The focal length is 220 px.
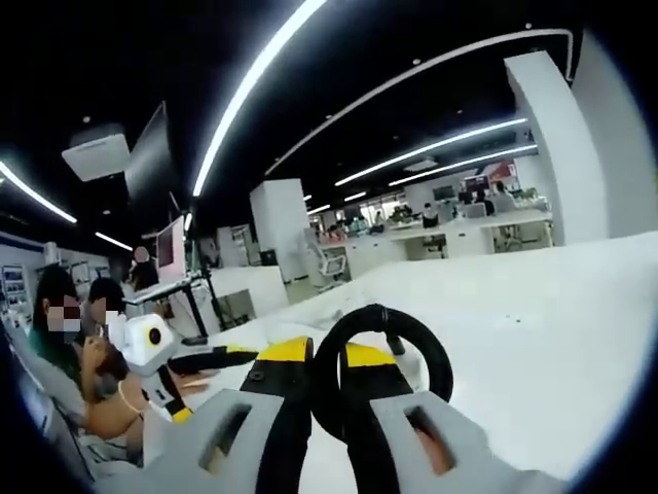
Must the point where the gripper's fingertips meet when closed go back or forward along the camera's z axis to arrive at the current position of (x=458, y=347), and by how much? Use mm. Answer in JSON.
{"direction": "forward", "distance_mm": 156}

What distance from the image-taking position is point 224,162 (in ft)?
12.03

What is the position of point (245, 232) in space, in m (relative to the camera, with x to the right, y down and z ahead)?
(-2.076, -0.339, 5.171)

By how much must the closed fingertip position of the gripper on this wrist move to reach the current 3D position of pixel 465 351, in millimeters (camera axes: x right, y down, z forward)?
(209, 115, 137)

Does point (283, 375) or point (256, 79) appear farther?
point (256, 79)

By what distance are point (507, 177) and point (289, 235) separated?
17.268 feet

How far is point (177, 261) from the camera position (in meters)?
0.71

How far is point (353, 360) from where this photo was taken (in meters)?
0.09

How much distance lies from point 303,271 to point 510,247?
4048 mm

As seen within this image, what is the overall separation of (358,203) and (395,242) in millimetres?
2650

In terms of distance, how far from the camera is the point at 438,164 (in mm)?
4437

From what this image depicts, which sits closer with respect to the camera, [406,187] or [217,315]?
[217,315]

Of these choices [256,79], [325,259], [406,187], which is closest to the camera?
[256,79]

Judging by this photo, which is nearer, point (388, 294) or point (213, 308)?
point (388, 294)

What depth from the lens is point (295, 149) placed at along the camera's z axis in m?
3.71

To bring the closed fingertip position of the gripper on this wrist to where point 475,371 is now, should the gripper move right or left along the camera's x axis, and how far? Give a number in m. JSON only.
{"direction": "right", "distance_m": 0.195}

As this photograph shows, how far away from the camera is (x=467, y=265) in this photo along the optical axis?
28.56 inches

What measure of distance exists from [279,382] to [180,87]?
2.75 meters

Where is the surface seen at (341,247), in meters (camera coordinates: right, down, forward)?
(0.221, 0.031, 3.392)

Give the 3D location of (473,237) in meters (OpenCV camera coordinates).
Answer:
(1.486, -0.085, 1.846)

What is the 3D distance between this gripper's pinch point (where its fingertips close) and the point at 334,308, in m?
0.45

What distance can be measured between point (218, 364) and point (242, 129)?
3468 millimetres

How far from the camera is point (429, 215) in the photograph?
111.10 inches

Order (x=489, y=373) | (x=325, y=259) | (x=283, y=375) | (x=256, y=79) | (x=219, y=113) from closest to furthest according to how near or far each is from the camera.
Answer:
(x=283, y=375) → (x=489, y=373) → (x=256, y=79) → (x=219, y=113) → (x=325, y=259)

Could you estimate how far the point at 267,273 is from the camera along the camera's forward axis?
215.1 centimetres

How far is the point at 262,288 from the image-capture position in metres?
2.09

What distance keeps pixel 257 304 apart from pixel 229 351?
75.87 inches
